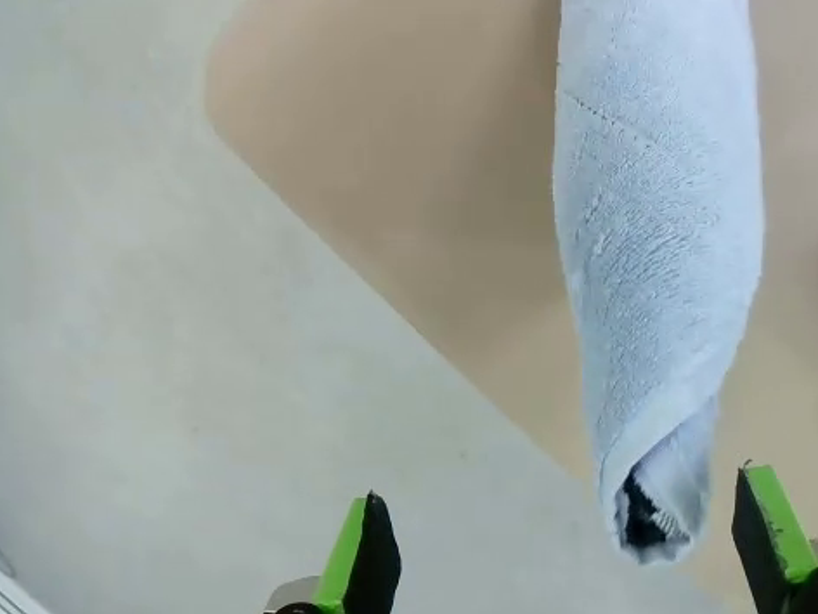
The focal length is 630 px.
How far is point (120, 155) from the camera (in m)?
1.220
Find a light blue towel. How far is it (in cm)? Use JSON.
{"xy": [659, 143], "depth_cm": 16.2}
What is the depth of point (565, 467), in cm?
37.7
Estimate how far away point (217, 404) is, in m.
1.536
